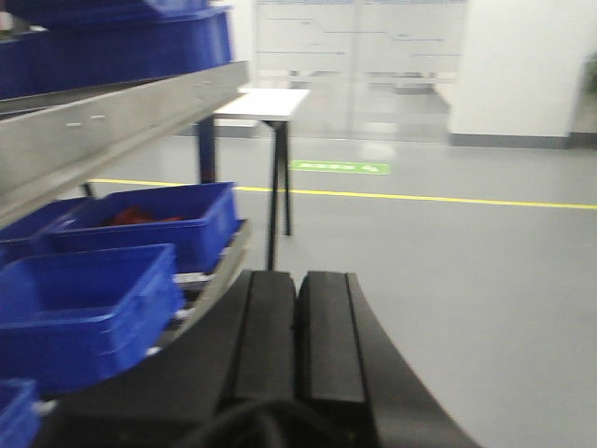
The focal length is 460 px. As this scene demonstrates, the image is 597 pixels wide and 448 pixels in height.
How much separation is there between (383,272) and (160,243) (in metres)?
1.340

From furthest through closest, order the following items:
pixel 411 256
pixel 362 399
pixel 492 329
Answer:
pixel 411 256
pixel 492 329
pixel 362 399

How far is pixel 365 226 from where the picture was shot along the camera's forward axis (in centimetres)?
259.8

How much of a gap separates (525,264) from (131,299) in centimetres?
190.3

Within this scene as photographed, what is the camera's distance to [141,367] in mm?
74

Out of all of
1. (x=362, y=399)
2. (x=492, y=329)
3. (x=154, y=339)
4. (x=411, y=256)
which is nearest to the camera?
(x=362, y=399)

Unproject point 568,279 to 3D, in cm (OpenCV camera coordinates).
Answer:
(124.5, 33.5, 204.7)

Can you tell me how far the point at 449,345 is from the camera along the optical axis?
5.350 ft

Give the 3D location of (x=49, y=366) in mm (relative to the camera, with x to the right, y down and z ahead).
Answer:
(-457, 315, 901)

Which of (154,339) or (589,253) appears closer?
(154,339)

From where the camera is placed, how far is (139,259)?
0.978m

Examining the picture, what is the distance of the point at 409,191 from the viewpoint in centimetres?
305.3

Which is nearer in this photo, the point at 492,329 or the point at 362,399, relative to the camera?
the point at 362,399

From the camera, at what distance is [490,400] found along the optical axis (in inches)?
56.23

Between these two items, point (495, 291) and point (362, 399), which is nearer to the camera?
point (362, 399)

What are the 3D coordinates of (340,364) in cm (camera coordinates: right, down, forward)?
(1.0, 2.9, 8.3)

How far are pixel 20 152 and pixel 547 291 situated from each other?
204.1 centimetres

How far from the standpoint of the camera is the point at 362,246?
7.724ft

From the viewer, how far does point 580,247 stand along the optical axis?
7.626 ft

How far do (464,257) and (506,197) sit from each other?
37.07 inches

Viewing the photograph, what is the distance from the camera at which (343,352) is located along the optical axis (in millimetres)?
87

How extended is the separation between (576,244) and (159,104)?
2307 millimetres

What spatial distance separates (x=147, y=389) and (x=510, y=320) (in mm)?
1956
